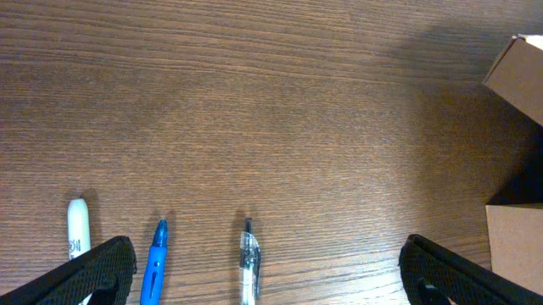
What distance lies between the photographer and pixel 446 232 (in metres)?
0.22

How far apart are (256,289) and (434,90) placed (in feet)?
0.71

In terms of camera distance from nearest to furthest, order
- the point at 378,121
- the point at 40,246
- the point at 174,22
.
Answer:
the point at 40,246 < the point at 174,22 < the point at 378,121

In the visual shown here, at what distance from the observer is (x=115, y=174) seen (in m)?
0.18

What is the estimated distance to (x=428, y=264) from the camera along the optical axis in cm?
8.0

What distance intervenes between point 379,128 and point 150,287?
20.0cm

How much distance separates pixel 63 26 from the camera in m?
0.19

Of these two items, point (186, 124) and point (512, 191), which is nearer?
point (186, 124)

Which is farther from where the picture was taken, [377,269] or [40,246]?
[377,269]

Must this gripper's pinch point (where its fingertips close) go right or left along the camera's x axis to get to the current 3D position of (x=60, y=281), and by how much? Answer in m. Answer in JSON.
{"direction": "left", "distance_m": 0.048}

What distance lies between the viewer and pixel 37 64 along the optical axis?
0.18 m

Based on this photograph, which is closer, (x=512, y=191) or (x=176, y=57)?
(x=176, y=57)

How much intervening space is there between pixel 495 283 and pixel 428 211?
0.587 ft

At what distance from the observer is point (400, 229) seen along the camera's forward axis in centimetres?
21.6

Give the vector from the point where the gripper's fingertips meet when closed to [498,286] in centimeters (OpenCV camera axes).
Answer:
(5.0, -0.5, -3.6)

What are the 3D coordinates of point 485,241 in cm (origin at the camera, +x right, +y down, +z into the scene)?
(17.8, 7.4, 22.8)

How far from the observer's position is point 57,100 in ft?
0.60

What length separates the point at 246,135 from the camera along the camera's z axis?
0.20 m

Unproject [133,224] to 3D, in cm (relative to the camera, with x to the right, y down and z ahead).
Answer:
(-9.2, 4.7, 18.2)

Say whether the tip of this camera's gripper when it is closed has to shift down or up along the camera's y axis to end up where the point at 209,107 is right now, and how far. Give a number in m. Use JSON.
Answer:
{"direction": "up", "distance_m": 0.067}

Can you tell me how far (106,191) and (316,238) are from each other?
14.9 centimetres

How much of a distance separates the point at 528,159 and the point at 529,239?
0.09m

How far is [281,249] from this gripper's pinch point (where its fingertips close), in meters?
0.11

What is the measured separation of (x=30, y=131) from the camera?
17.7 centimetres

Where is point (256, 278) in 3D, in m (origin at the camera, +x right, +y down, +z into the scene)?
(-0.011, 0.085, 0.186)

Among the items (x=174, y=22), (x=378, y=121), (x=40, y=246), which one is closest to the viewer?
(x=40, y=246)
